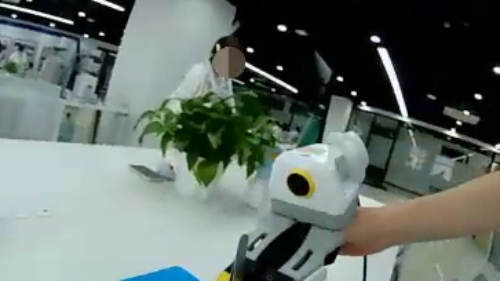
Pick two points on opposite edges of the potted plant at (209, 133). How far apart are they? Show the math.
Real size ~ 24.7 cm
Endpoints: (202, 94), (219, 178)
Size in the image = sqrt((219 - 202)**2 + (178 - 94)**2) = 86 px
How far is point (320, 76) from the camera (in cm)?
228.0
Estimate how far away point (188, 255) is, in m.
0.524
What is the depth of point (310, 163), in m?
0.236
